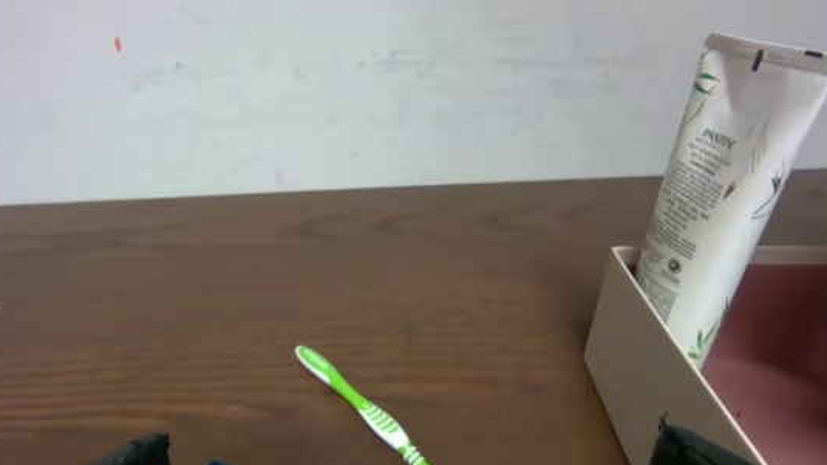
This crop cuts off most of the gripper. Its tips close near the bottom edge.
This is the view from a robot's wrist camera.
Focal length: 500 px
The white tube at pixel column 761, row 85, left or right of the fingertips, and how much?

The lateral move that lines the hand up with the white tube at pixel column 761, row 85 is 15.3 cm to the right.

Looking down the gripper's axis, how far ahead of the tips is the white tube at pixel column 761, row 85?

Along the gripper's pointing direction, the white tube at pixel column 761, row 85 lies ahead of the fingertips by 15.6 cm.

